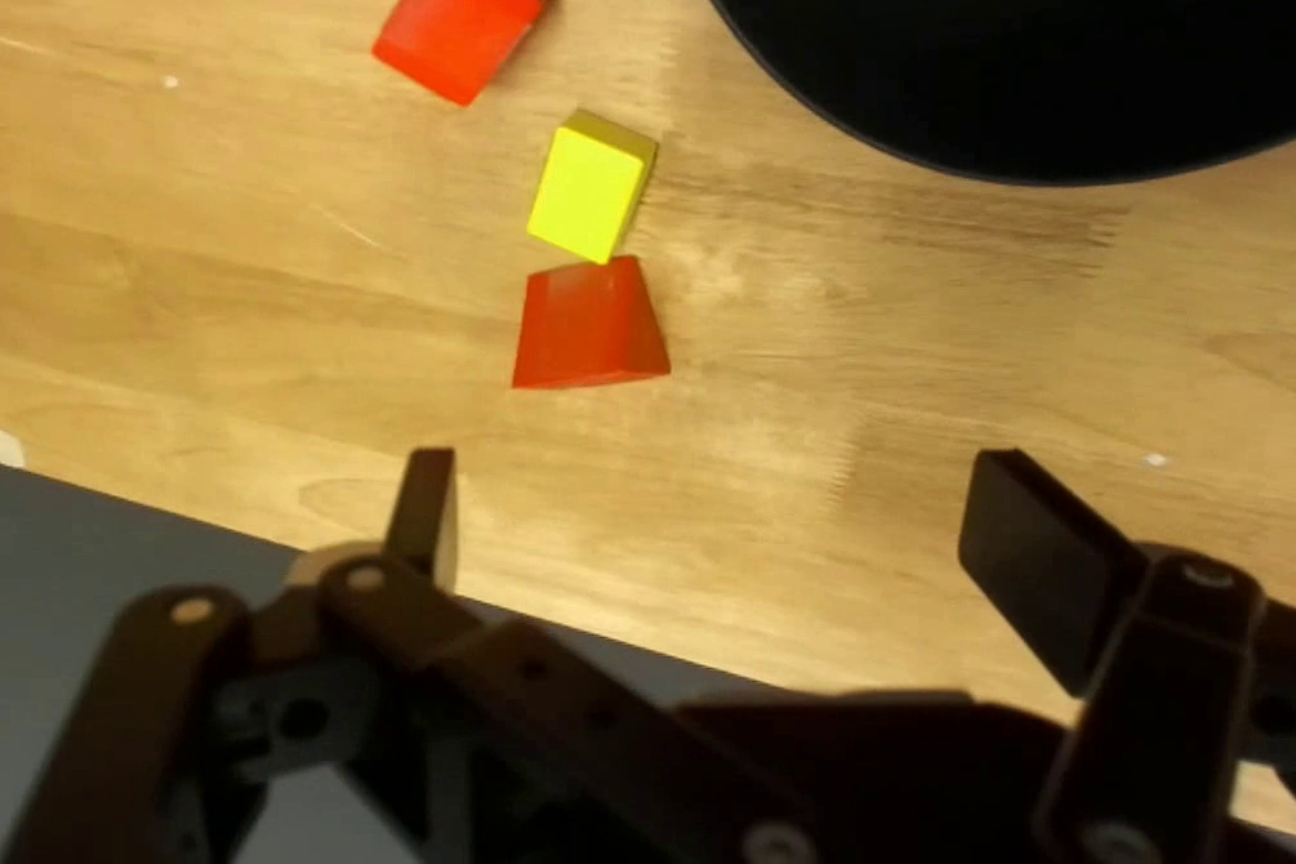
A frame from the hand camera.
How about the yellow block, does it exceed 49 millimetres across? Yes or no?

no

